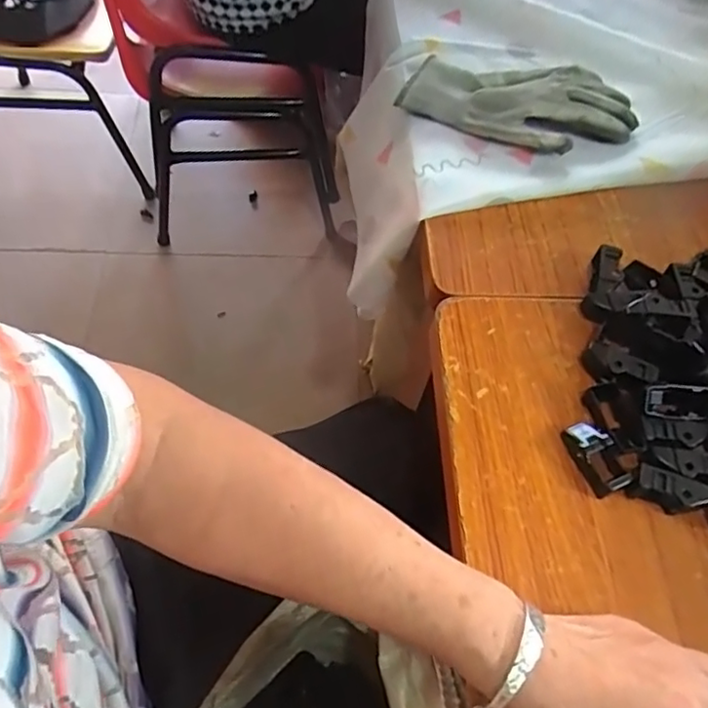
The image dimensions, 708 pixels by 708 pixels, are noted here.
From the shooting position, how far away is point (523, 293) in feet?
1.528

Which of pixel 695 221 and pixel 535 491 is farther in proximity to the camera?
pixel 695 221

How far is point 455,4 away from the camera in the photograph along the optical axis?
64.5 cm

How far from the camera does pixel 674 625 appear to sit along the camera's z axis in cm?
35.4

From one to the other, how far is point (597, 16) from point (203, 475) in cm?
65.8

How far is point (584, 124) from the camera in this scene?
535 millimetres

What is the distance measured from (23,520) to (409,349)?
0.780 m

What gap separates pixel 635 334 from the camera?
42.3 centimetres

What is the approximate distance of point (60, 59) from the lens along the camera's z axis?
38.59 inches

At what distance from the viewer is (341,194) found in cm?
114.4

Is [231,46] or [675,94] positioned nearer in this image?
[675,94]

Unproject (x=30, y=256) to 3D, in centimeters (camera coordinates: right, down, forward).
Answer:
(-63.2, -19.0, 116.4)

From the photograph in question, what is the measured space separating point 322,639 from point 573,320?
17.67 inches

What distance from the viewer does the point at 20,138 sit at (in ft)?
3.659

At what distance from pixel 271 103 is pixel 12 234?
707 mm

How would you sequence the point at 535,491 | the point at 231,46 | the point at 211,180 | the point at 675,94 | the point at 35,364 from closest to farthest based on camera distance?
the point at 35,364 < the point at 535,491 < the point at 675,94 < the point at 231,46 < the point at 211,180

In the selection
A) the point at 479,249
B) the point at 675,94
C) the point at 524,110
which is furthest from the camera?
the point at 675,94

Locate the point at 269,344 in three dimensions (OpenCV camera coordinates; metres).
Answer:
(-0.166, -0.018, 1.174)

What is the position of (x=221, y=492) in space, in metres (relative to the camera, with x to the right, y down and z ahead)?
(-0.067, 0.070, 0.300)

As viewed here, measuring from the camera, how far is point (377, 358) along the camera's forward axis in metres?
1.059

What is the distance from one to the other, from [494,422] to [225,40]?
74.7 centimetres

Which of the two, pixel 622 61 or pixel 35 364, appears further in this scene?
pixel 622 61

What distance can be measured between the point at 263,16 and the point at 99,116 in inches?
15.78
